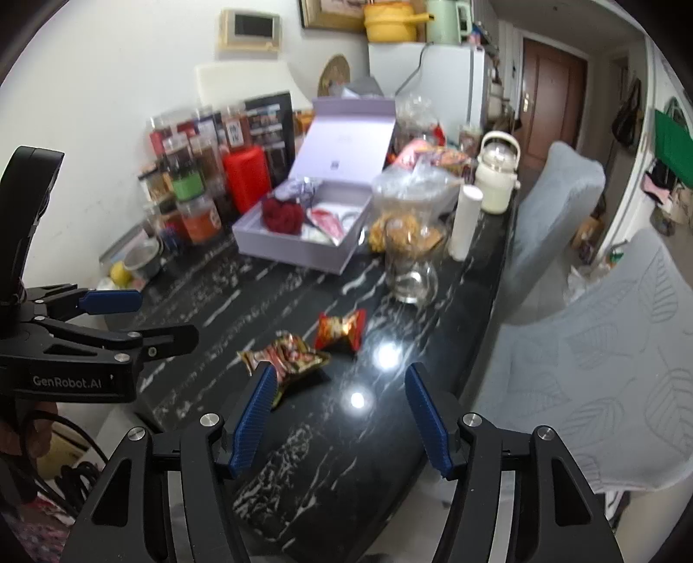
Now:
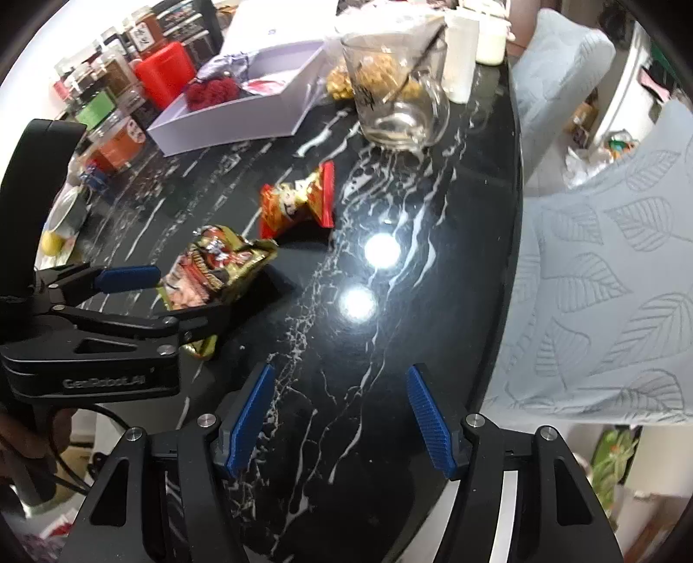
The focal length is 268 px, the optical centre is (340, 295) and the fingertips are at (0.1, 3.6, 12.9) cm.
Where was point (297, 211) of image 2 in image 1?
[341, 338]
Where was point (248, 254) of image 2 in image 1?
[311, 357]
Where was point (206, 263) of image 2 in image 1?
[284, 355]
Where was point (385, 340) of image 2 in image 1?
[377, 416]
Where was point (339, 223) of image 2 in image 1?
[362, 347]
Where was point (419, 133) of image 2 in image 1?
[420, 295]
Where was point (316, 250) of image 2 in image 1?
[346, 360]
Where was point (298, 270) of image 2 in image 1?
[334, 371]
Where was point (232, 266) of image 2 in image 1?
[300, 361]
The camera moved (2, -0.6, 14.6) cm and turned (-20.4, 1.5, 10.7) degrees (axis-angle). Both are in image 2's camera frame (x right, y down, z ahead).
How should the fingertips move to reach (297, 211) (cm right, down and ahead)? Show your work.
Match in image 1: (341, 338)
Lens distortion: small
Corrected for the turn = (341, 338) rotated by (20.4, -1.5, -10.7) degrees = (333, 242)
Shift in x = 333 - 297 = 36 px
Pixels from centre = 333 - 340 = -7 px
Depth = (focal length * move right - pixels from centre * move ahead) / shift = (268 * 2 - (-7) * 14.6) / 36 = (536 - (-102.2)) / 36 = 638.2 / 36 = 17.7 cm
Right of the camera ≈ -3.0 cm
Down from the camera ≈ -5.8 cm
Offset = (right, down, depth) - fingertips = (-3.0, -5.8, 17.7) - (0.1, 3.6, 12.9) = (-3.1, -9.4, 4.8) cm
Between the fingers? no
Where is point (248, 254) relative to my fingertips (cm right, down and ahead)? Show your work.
Match in image 1: (311, 357)
Lens distortion: small
Corrected for the turn = (311, 357) rotated by (20.4, -1.5, -10.7) degrees = (307, 266)
Shift in x = 307 - 248 = 59 px
Pixels from centre = 307 - 340 = -33 px
Depth = (focal length * move right - pixels from centre * move ahead) / shift = (268 * 2 - (-33) * 14.6) / 59 = (536 - (-481.8)) / 59 = 1017.8 / 59 = 17.3 cm
Right of the camera ≈ -6.3 cm
Down from the camera ≈ -2.8 cm
Offset = (right, down, depth) - fingertips = (-6.3, -2.8, 17.3) - (0.1, 3.6, 12.9) = (-6.4, -6.4, 4.4) cm
Between the fingers? no
